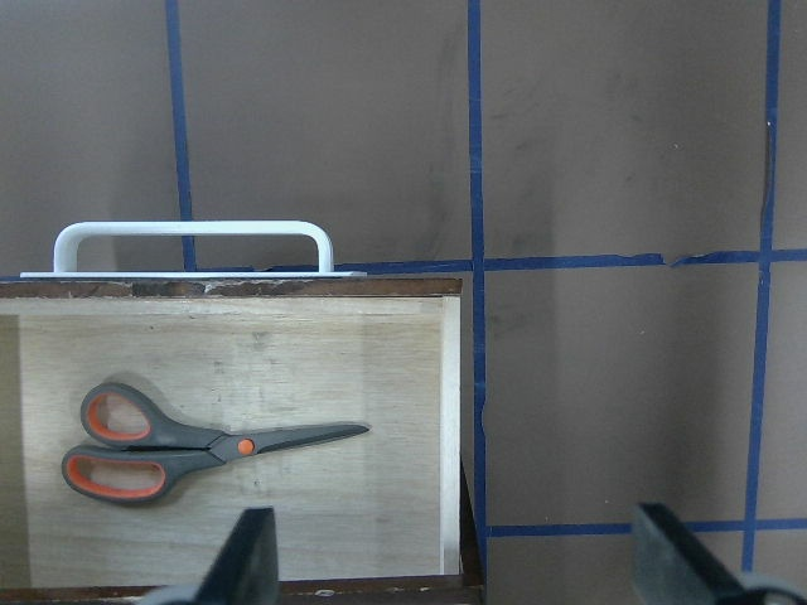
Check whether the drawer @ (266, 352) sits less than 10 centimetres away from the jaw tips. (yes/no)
no

